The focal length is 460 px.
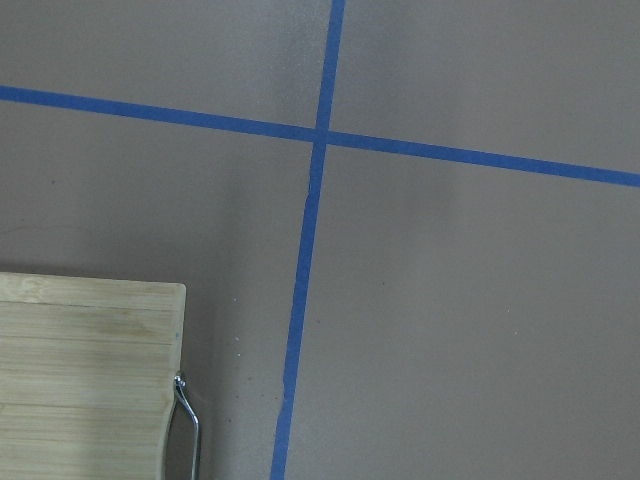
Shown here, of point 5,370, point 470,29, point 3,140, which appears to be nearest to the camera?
point 5,370

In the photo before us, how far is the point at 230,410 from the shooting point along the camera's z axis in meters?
0.337

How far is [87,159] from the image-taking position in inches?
13.31

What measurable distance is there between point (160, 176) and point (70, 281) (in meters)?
0.096

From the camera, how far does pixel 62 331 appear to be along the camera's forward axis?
0.315 meters

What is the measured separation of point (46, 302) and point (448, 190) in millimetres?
302

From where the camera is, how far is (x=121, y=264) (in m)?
0.336

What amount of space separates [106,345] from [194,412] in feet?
0.258

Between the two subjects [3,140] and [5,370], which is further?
[3,140]

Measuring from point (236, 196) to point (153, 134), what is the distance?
77 millimetres

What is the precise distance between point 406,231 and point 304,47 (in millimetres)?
163

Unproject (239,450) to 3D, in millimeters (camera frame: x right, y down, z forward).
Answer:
(-59, 155, 337)

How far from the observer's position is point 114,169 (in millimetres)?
340

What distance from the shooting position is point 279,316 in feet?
1.129

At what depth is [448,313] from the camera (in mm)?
356

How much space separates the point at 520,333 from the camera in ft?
1.180

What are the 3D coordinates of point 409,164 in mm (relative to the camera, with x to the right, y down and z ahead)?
(69, -58, 359)

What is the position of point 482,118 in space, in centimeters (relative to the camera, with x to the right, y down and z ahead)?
(12.9, -9.5, 36.6)

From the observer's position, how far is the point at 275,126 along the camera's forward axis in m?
0.351

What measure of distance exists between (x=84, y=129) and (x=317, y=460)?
11.77 inches

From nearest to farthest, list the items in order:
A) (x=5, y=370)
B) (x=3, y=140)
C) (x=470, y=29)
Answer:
(x=5, y=370)
(x=3, y=140)
(x=470, y=29)

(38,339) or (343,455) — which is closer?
(38,339)
